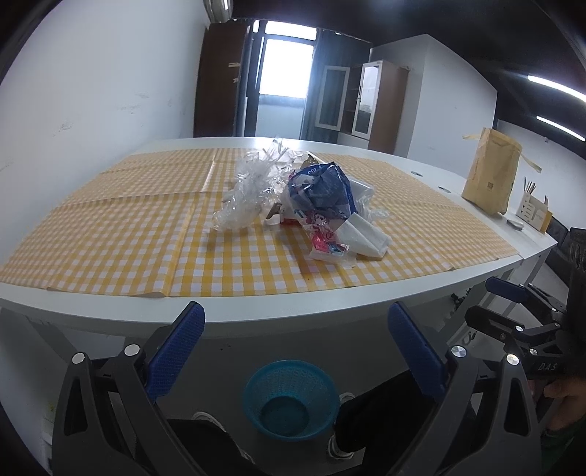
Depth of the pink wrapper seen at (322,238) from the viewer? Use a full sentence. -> Relative to the camera, the pink wrapper seen at (322,238) sits at a depth of 26.0cm.
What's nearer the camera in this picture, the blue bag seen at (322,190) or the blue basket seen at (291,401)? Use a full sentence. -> The nearer to the camera, of the blue bag seen at (322,190) and the blue basket seen at (291,401), is the blue bag.
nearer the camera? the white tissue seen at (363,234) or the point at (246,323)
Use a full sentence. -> In the comparison between the white tissue seen at (363,234) and the point at (246,323), the closer to the camera is the point at (246,323).
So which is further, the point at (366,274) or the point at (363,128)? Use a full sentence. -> From the camera's viewpoint, the farther of the point at (366,274) and the point at (363,128) is the point at (363,128).
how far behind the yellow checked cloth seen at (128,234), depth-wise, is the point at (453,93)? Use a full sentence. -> The distance from the camera to the point at (453,93) minus the distance to the yellow checked cloth seen at (128,234) comes out to 163.3cm.
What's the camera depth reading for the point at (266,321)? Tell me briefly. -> Measured from the camera, the point at (266,321) is 19.1cm away.
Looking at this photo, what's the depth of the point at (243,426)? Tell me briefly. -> The point at (243,426) sits 59.0cm from the camera.
